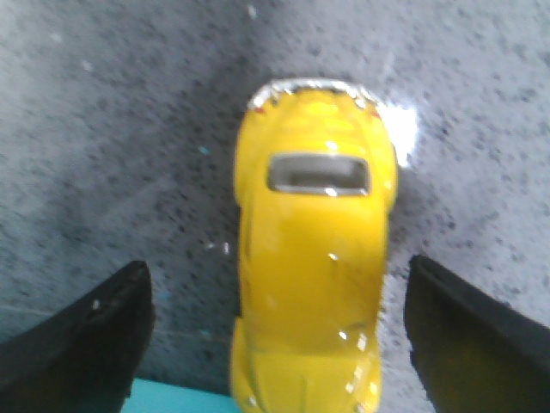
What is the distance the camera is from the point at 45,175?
13.7cm

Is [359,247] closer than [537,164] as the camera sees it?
Yes

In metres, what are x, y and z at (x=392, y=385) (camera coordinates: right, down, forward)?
(0.041, 0.069, 0.150)

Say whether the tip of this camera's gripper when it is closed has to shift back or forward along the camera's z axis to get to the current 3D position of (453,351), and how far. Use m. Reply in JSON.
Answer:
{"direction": "back", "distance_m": 0.030}

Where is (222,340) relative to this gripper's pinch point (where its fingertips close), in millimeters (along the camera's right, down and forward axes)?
(-18, 19, 32)

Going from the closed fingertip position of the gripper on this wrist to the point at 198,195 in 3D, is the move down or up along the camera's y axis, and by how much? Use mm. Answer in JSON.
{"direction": "up", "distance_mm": 31}

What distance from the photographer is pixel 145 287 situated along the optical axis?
10.6 cm

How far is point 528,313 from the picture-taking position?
0.140 meters

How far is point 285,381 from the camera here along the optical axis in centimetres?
11.5

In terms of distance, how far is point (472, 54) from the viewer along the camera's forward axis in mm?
123

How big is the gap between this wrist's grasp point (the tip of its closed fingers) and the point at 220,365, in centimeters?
4.8

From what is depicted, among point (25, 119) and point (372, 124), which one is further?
point (25, 119)

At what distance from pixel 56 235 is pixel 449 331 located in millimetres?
122

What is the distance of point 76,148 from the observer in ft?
0.441

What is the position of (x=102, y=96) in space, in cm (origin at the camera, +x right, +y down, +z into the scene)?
(-5.3, -2.8, 13.0)

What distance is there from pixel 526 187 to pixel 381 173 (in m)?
0.056

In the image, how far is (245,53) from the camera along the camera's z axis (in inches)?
4.94

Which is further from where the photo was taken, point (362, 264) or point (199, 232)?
point (199, 232)

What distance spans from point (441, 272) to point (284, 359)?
4.6 centimetres

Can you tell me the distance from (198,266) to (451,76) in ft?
0.323

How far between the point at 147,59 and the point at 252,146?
4.4 cm

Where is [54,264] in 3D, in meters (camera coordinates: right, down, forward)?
(-0.075, 0.025, 0.144)

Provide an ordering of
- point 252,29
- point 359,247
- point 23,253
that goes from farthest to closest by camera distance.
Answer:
1. point 23,253
2. point 252,29
3. point 359,247

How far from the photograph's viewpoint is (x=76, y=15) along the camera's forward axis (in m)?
0.125

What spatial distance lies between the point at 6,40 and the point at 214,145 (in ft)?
0.225

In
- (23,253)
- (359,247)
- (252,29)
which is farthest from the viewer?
(23,253)

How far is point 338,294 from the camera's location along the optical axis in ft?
0.344
